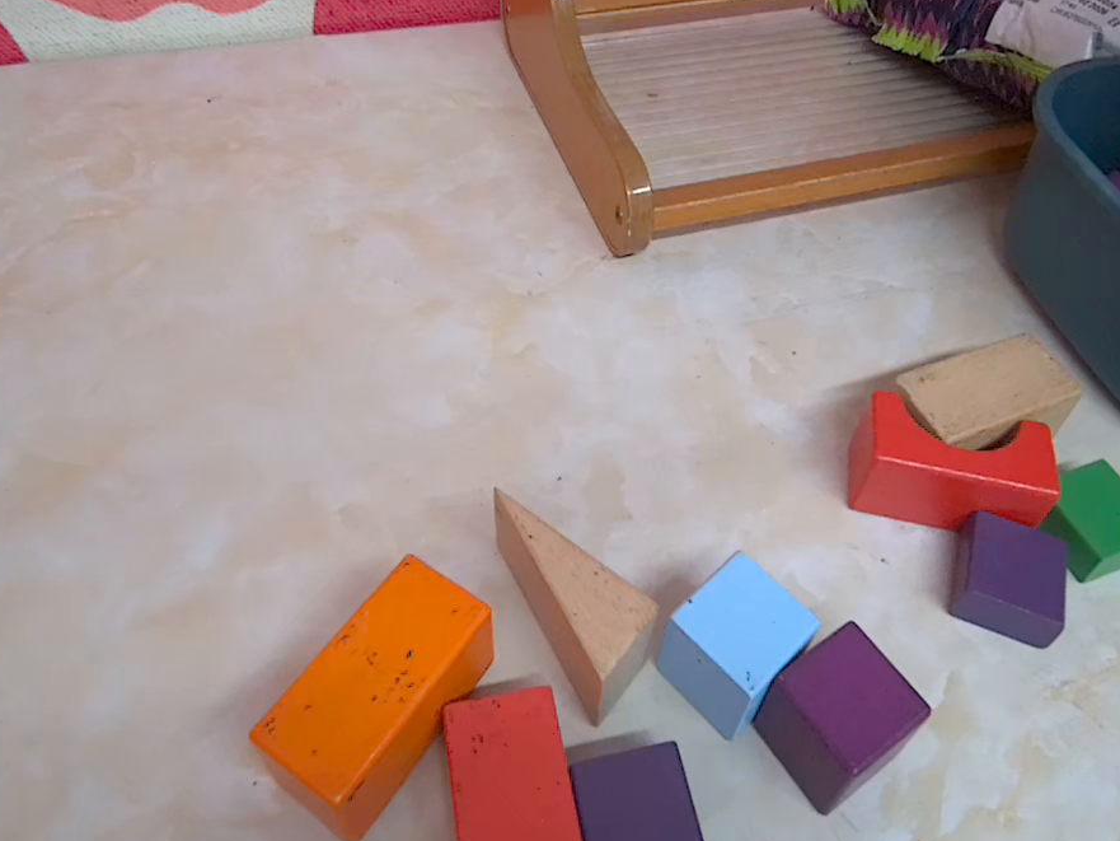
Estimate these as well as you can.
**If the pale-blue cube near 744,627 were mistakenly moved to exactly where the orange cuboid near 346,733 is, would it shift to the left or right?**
left

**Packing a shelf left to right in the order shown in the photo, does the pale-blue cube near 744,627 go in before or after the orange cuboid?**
after

